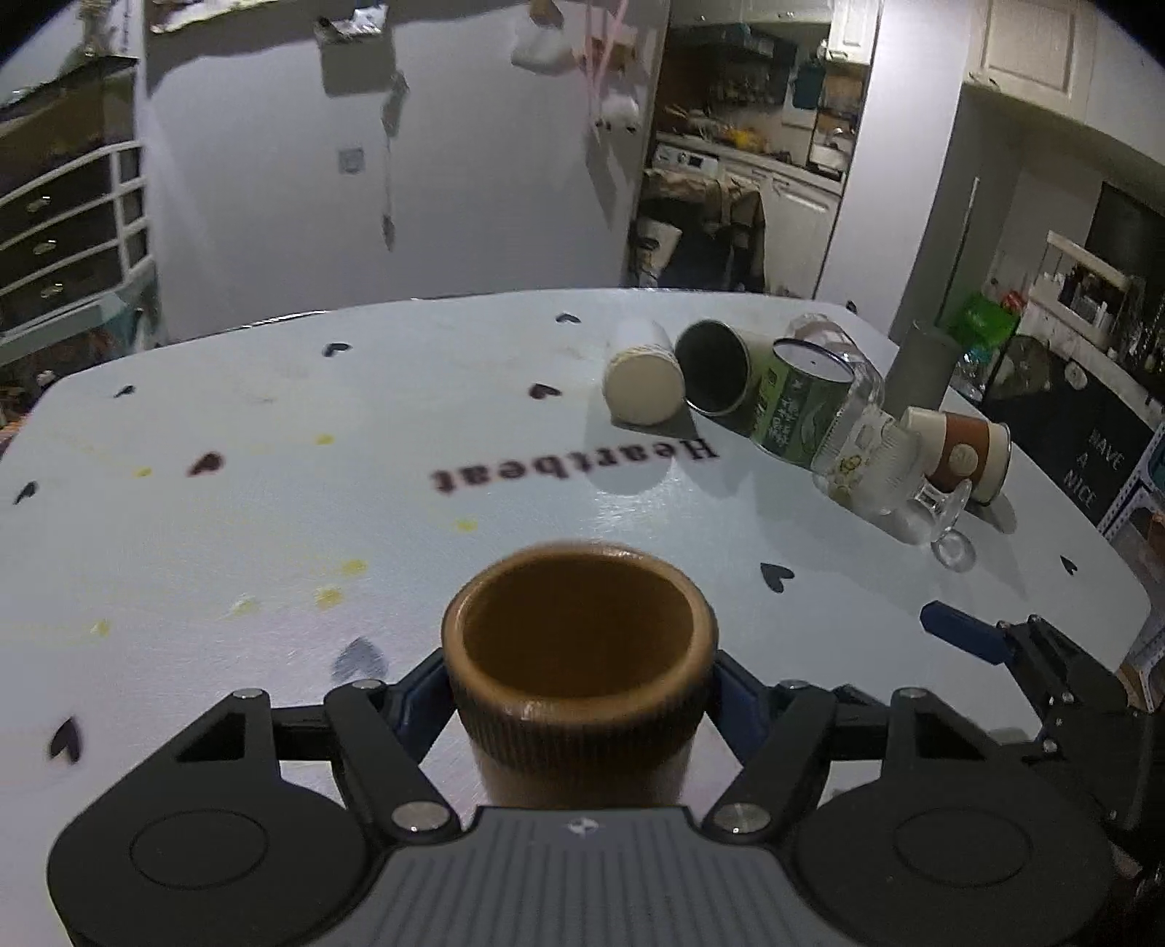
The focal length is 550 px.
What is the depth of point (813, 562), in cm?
34.0
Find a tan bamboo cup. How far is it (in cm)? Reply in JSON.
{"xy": [580, 653], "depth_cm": 14.5}
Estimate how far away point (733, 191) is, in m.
1.235
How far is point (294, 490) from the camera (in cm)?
33.1
